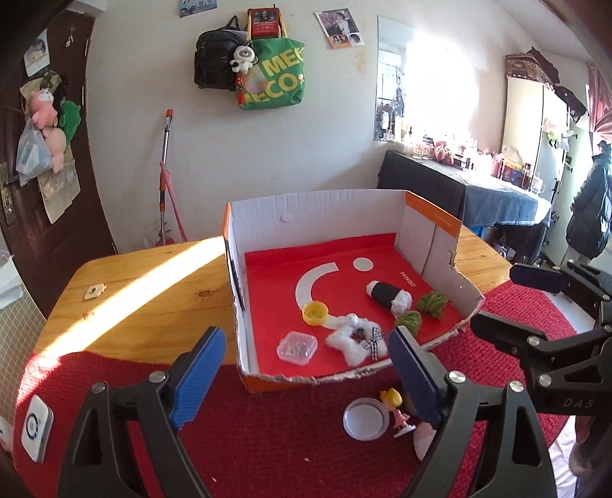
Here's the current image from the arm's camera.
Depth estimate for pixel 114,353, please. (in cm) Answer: Close to 21.3 cm.
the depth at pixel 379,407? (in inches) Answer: Roughly 6.9 in.
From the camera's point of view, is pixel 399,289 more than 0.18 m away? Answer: Yes
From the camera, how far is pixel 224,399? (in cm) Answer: About 18.8 cm from the camera.
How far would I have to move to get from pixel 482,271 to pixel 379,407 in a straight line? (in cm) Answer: About 33.4 cm.
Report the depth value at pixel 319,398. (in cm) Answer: 19.5 cm or so.
